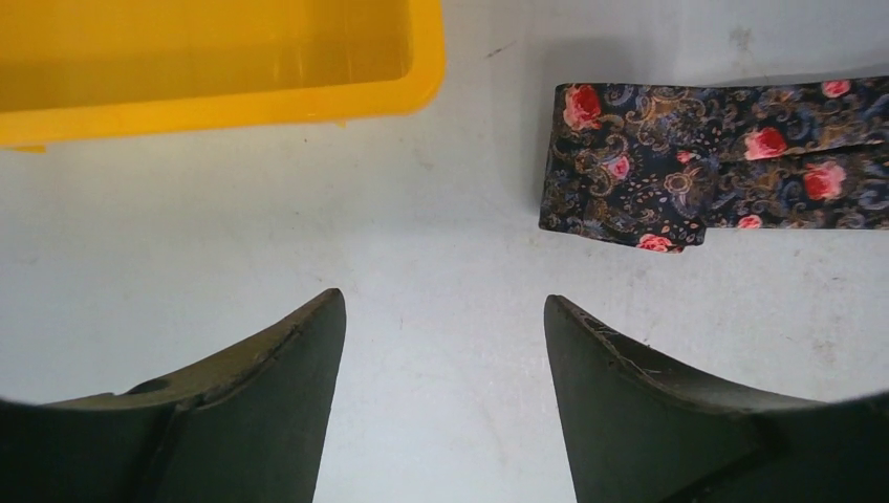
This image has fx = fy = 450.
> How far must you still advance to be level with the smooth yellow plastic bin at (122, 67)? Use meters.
The smooth yellow plastic bin at (122, 67) is 0.131 m ahead.
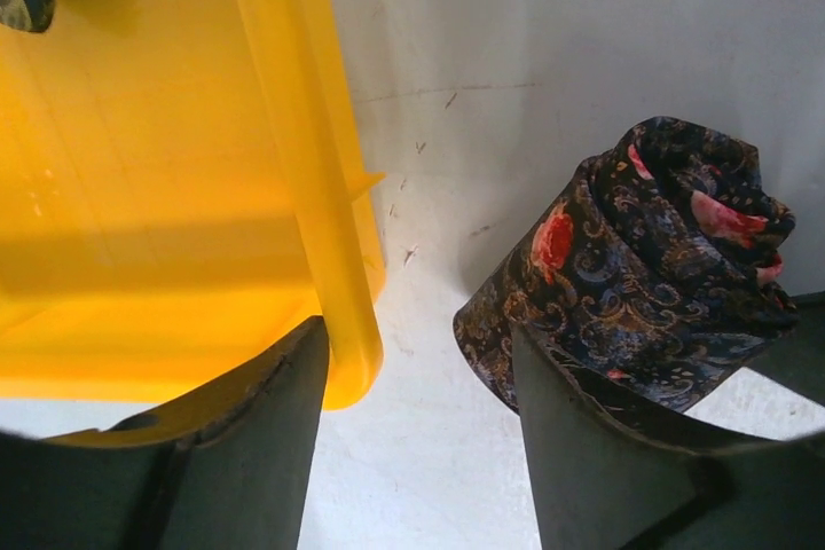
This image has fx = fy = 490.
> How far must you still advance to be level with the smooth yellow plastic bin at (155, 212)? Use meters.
The smooth yellow plastic bin at (155, 212) is 0.078 m ahead.
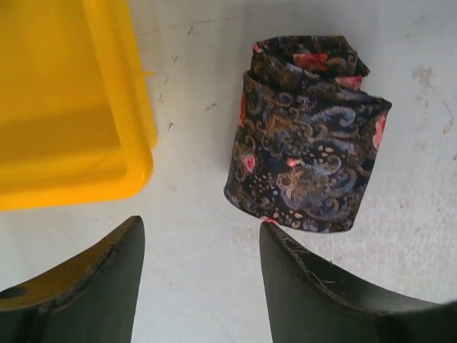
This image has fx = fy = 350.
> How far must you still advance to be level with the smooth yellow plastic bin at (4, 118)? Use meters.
The smooth yellow plastic bin at (4, 118) is 0.127 m ahead.
